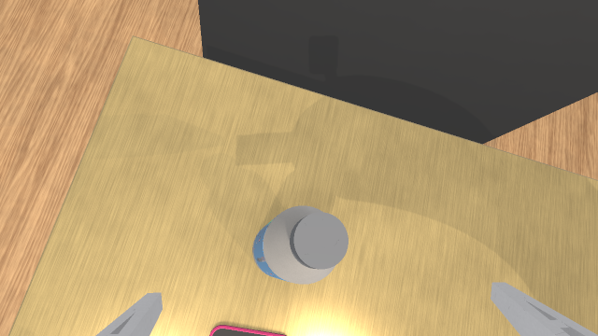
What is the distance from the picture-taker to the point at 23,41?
45.06 inches

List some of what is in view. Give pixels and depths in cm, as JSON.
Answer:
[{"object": "bottle", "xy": [306, 244], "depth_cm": 20.3}]

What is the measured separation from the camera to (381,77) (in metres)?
0.717

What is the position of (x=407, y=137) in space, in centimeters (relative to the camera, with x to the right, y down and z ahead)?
(11.4, -3.2, 40.2)

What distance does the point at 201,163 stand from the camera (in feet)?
1.161

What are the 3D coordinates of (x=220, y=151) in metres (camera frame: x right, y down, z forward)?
(-0.073, -0.015, 0.360)

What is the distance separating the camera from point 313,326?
33.9cm

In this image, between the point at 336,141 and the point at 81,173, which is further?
the point at 336,141

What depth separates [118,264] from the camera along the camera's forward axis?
1.053 ft

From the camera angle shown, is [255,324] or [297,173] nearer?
[255,324]

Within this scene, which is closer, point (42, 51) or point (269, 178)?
point (269, 178)

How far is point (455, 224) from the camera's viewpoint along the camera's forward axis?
389mm

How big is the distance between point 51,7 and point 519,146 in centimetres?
163.2

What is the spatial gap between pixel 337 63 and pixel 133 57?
1.376 feet

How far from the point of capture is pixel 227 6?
62.1cm

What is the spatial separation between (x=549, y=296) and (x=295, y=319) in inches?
10.34

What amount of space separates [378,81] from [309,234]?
58.2cm

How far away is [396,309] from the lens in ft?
1.172
